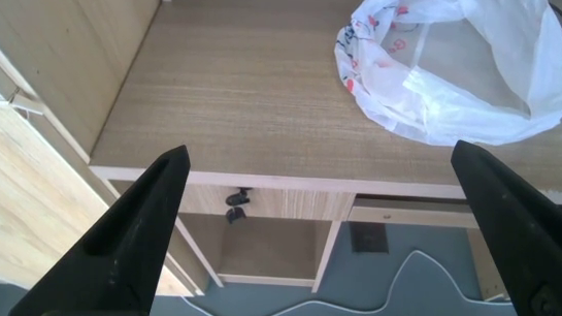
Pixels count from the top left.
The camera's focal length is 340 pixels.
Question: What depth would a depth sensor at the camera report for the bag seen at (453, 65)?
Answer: about 0.49 meters

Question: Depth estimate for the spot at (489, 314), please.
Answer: about 0.96 meters

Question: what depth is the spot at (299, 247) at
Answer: about 0.92 meters

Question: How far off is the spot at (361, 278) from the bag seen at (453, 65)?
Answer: about 0.72 meters

